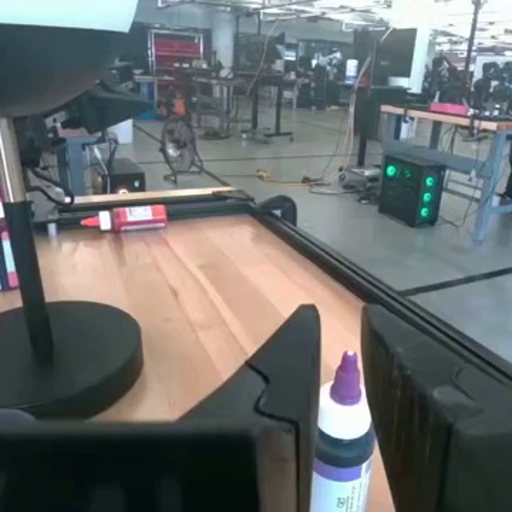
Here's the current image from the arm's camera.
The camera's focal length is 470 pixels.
How far ahead of your fingertips is the bottle located at column 344, row 447, counting only the way the gripper faces?
~0.040 metres.
